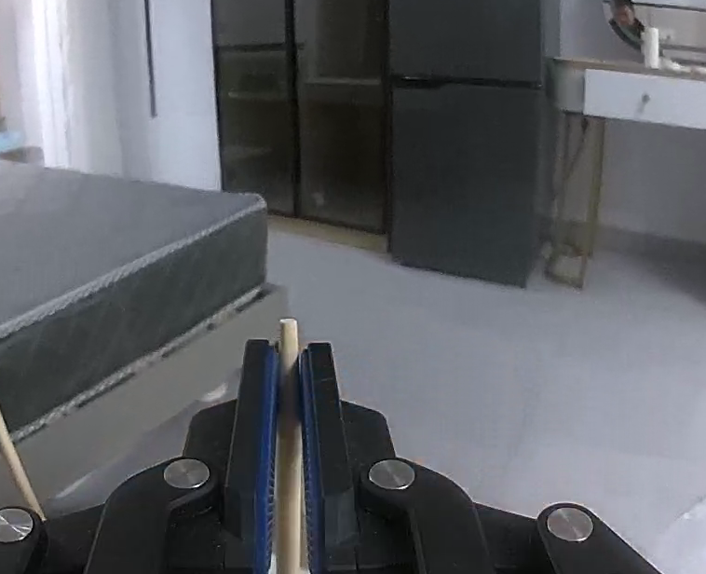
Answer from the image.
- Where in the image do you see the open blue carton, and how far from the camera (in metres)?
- I don't see an open blue carton.
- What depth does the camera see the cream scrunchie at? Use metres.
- I don't see any cream scrunchie in this image.
